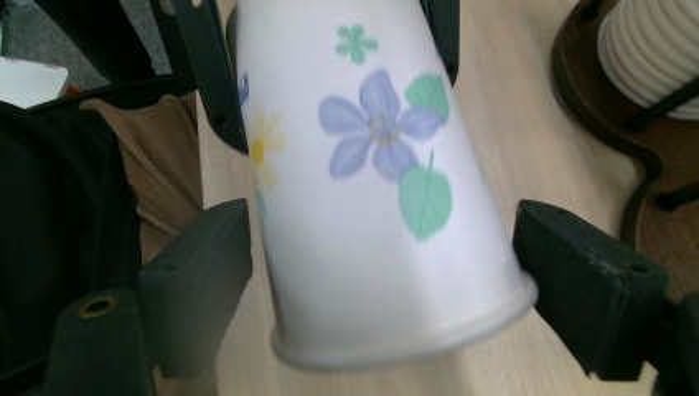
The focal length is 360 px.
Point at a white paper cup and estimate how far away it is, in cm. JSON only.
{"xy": [399, 279], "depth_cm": 6.2}
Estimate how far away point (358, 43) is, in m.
0.07
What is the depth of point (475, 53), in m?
0.19
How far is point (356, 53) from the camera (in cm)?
7.2
